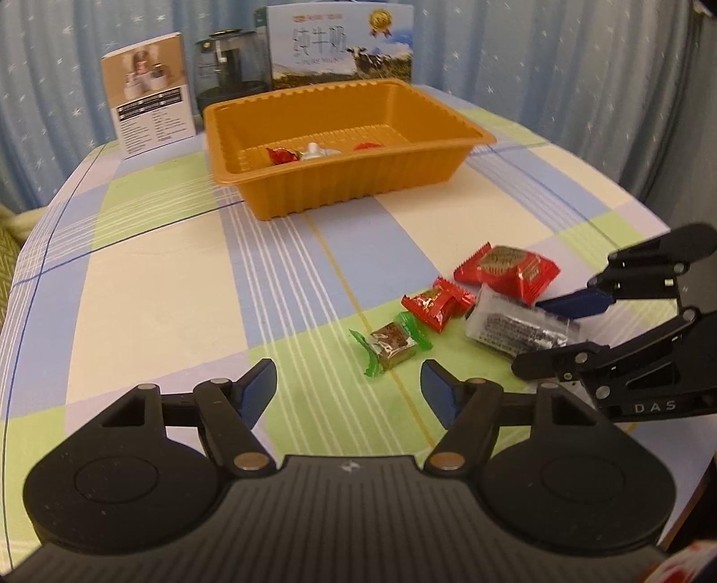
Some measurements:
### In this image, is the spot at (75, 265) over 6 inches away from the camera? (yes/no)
yes

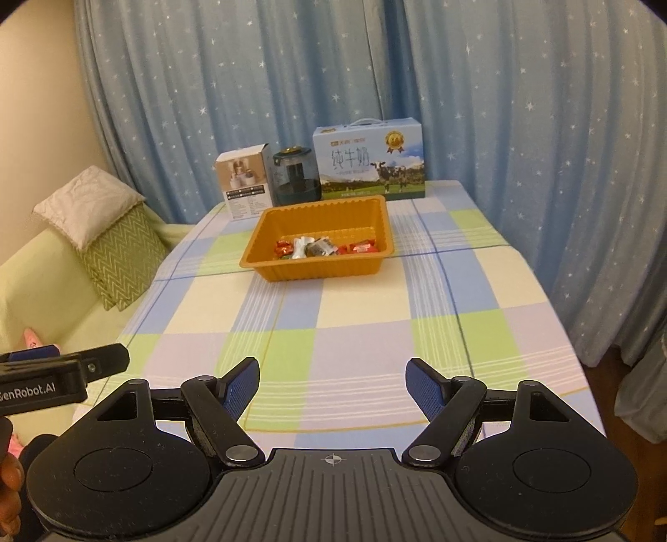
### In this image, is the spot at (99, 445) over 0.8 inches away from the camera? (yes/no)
yes

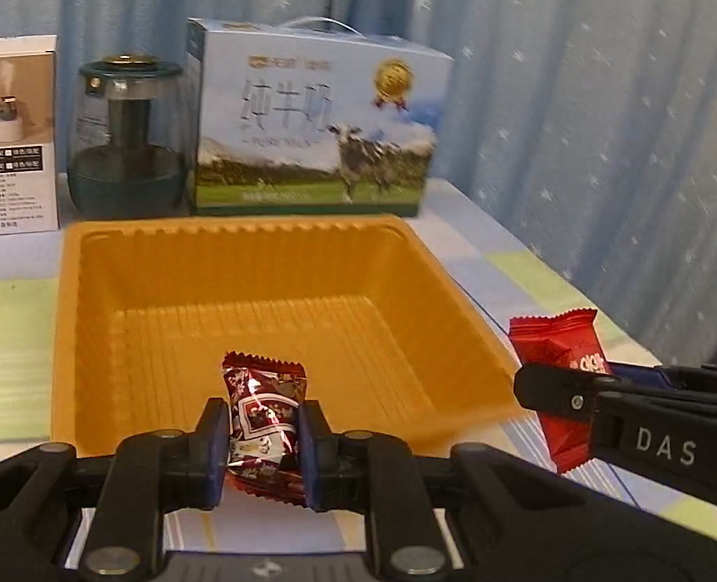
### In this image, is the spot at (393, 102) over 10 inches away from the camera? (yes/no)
yes

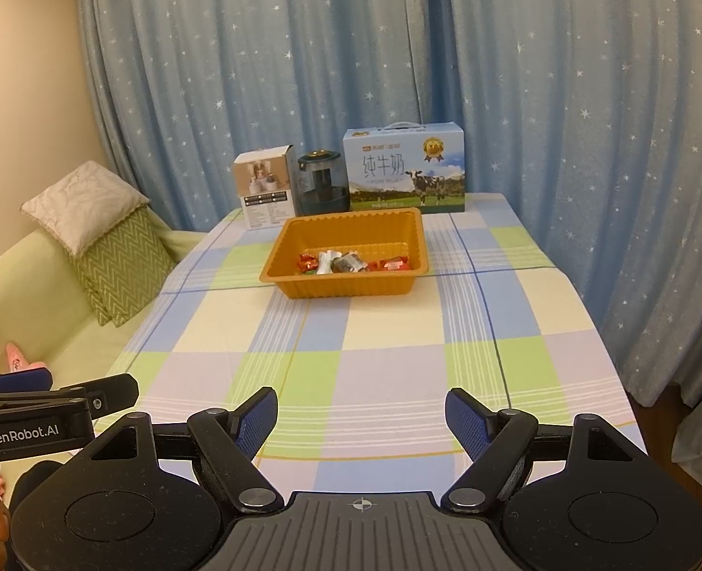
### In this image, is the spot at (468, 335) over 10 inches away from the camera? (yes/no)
yes

